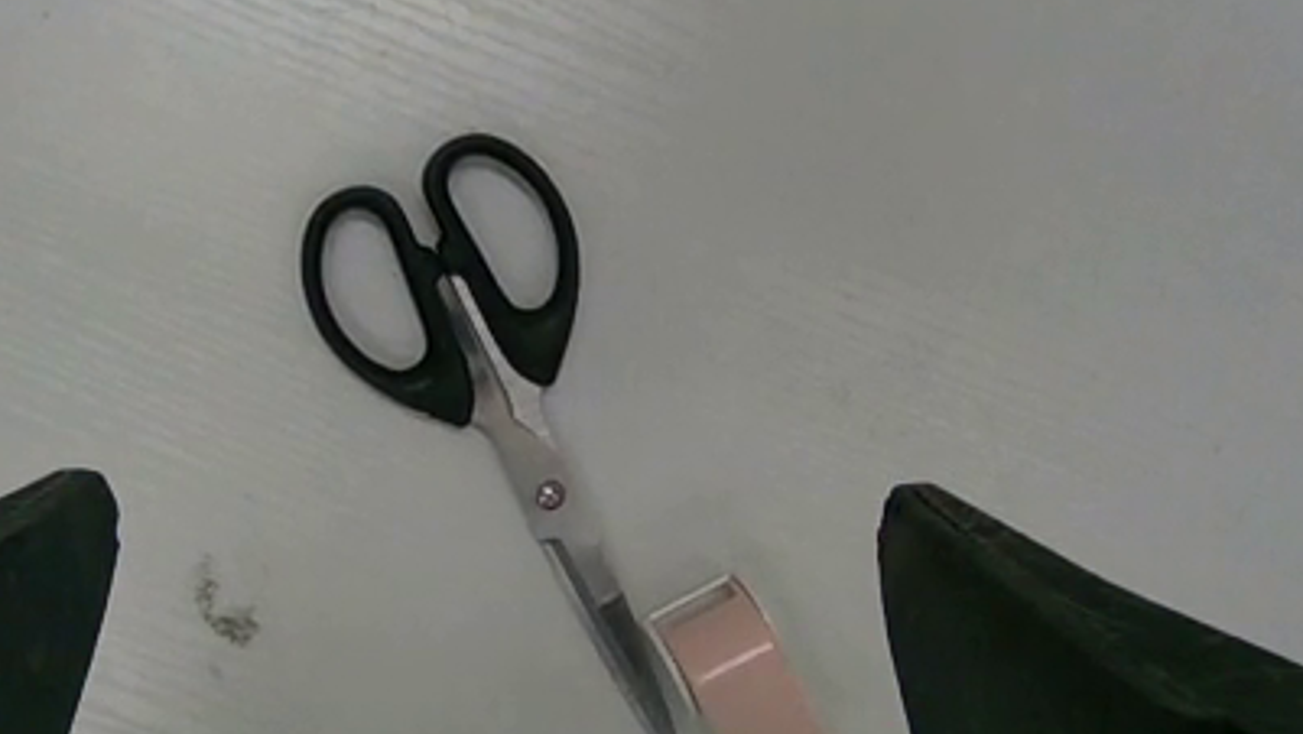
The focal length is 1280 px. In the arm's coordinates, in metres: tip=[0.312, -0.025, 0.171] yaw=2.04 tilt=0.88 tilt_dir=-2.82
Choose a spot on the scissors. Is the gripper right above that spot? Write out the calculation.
Scissors: at (489, 368)
Where the gripper would land: (404, 421)
Error right in the picture ≈ 0.020 m
Error up in the picture ≈ 0.012 m
Picture right, in the arm's axes = (cos(yaw), sin(yaw)) = (cos(2.04), sin(2.04)) = (-0.452, 0.892)
Picture up, in the arm's axes = (-sin(yaw), cos(yaw)) = (-0.892, -0.452)
Move = error right · picture right + error up · picture up = 0.020 · (-0.452, 0.892) + 0.012 · (-0.892, -0.452) = (-0.020, 0.012) m
New position = tip + move = (0.312, -0.025) + (-0.020, 0.012) = (0.292, -0.013) m
Distance to move = √((-0.020)² + 0.012²) = 0.023 m
Lined up (within 0.02 m)? 0.023 ≥ 0.02, so no
